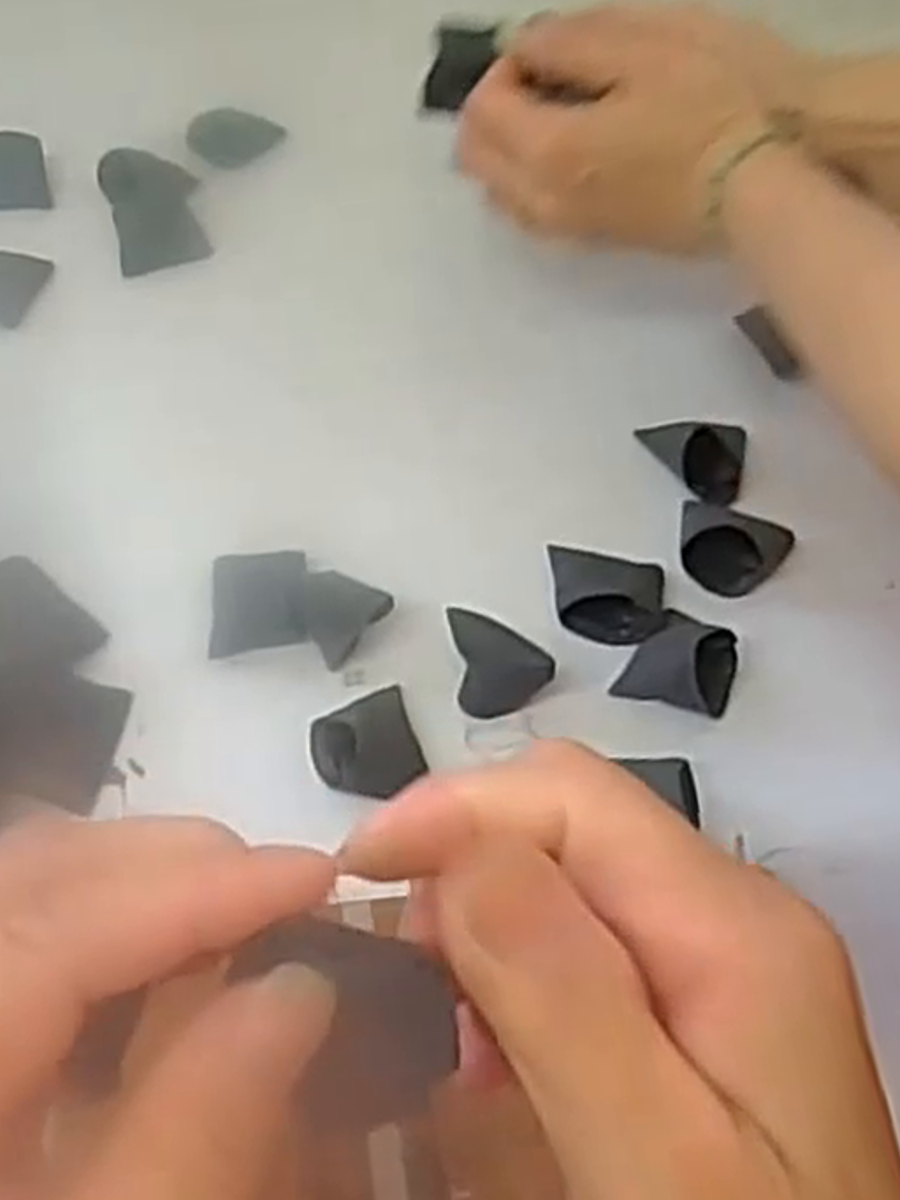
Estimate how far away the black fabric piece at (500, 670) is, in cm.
45.4
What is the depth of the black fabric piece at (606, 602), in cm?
47.5
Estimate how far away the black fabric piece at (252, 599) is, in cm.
48.5
